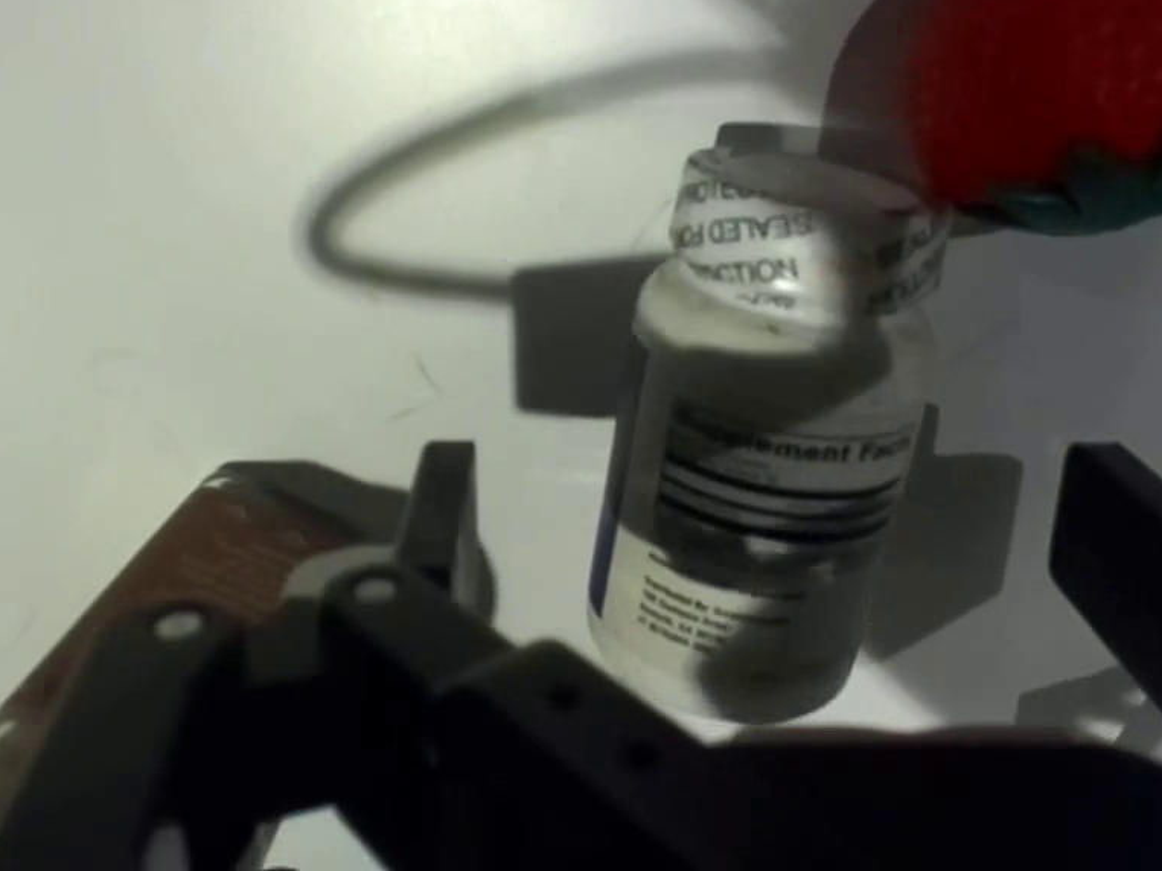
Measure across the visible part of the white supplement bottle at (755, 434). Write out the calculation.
True span ≈ 4.2 cm
Endpoints: (625, 407), (908, 467)
Span in pixels = √((908 - 625)² + (467 - 407)²) = 289 px
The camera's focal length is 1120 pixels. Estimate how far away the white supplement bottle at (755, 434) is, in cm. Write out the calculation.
Distance from the camera = focal length × true span / span in pixels = 1120 × 4.2 / 289 = 16.3 cm
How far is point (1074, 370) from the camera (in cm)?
19.5
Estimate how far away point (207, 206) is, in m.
0.204
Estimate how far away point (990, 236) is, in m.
0.189
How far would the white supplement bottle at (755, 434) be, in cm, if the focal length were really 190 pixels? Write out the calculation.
Distance from the camera = focal length × true span / span in pixels = 190 × 4.2 / 289 = 2.8 cm
